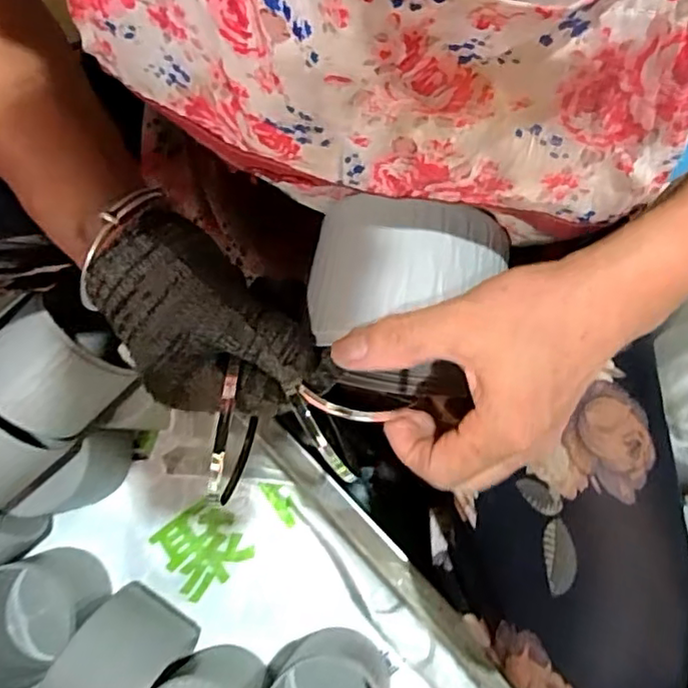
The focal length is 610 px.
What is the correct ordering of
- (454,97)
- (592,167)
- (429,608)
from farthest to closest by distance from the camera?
(429,608), (592,167), (454,97)

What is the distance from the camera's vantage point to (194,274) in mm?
270

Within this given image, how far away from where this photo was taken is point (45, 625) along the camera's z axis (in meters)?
0.708

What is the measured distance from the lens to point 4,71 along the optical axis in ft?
0.934

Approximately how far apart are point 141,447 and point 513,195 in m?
0.562

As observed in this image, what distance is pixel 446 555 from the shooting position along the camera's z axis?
0.394 m

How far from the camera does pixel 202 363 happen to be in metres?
0.282

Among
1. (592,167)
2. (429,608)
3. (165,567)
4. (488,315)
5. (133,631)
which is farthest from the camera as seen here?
(165,567)

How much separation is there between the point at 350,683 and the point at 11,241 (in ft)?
1.655

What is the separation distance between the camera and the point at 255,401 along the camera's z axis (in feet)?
0.935

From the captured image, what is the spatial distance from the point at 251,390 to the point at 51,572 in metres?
0.538

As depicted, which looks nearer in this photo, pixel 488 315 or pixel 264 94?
pixel 264 94

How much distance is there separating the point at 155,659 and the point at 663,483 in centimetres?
47.0

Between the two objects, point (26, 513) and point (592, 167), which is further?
point (26, 513)

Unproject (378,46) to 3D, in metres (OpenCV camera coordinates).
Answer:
(0.010, -0.084, 0.161)

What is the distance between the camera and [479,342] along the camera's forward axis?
0.244 meters

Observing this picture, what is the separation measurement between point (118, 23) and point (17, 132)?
0.302 ft

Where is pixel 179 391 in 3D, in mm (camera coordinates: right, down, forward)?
(-69, 18, 283)

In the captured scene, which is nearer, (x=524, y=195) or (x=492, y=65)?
(x=492, y=65)

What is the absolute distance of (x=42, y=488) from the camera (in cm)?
62.8

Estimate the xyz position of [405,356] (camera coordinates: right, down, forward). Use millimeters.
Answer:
(26, 4, 253)

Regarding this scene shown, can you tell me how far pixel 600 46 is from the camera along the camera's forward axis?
0.157 metres

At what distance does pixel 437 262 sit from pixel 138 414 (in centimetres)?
42.5
